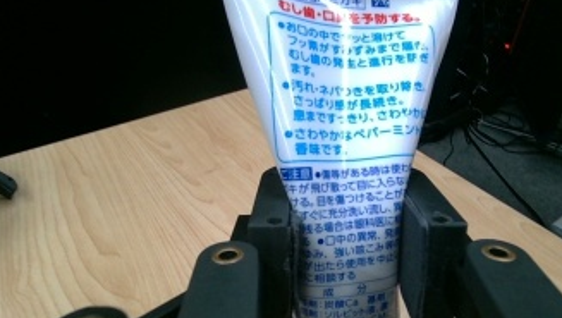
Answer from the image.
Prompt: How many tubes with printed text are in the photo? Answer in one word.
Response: One

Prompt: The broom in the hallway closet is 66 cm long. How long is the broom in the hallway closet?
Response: The broom is 66 cm long.

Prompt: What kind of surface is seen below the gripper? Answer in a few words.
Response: A light wood-look tabletop

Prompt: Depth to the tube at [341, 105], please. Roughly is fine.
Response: 3 inches

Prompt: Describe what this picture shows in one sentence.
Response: A black gripper holds a white tube printed with blue and red Japanese text above a light wood-look table.

